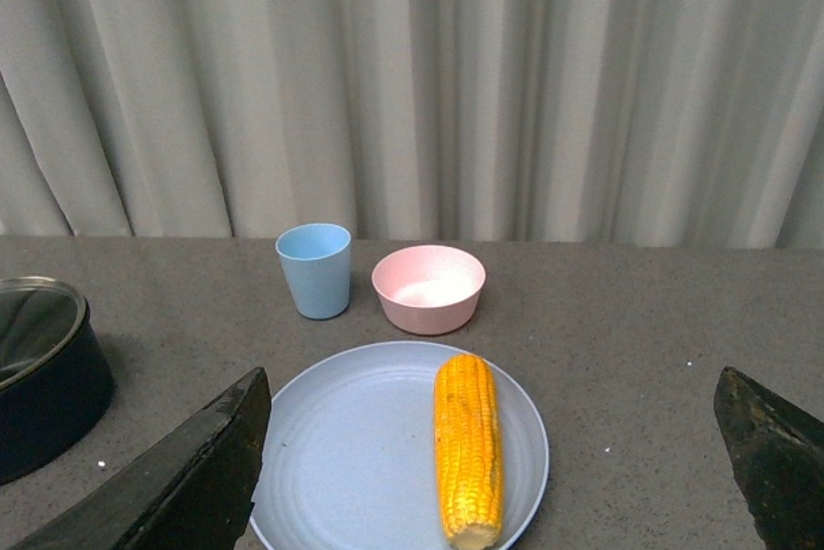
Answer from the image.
Measured along the approach axis, the fingertips are short of the corn by 7.3 inches.
The up/down move of the end effector in its own frame that lines it up with the corn is 9.0 inches down.
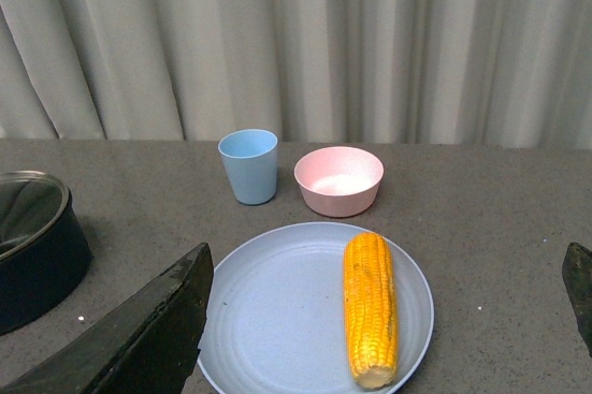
Measured along the approach axis, the fingertips are short of the corn by 6.5 inches.
The up/down move of the end effector in its own frame that lines it up with the corn is 9.0 inches down.
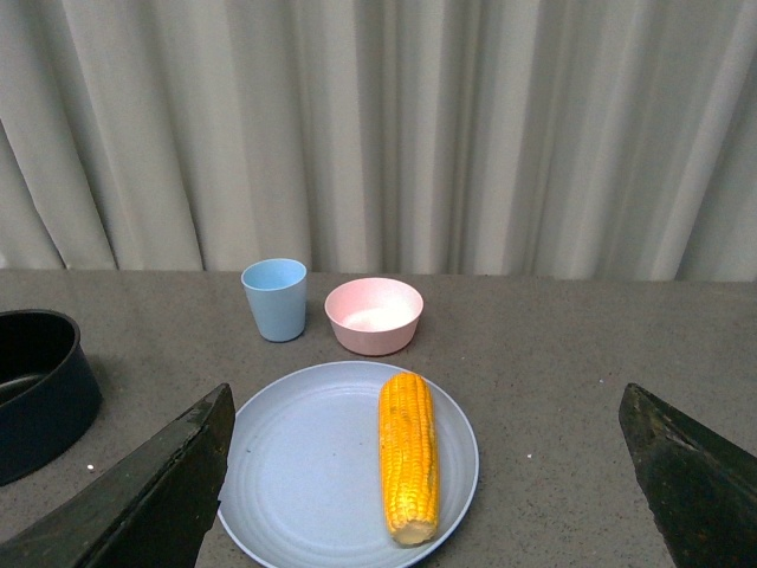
Measured along the approach axis, the fingertips are short of the corn by 7.0 inches.
The up/down move of the end effector in its own frame that lines it up with the corn is 9.0 inches down.
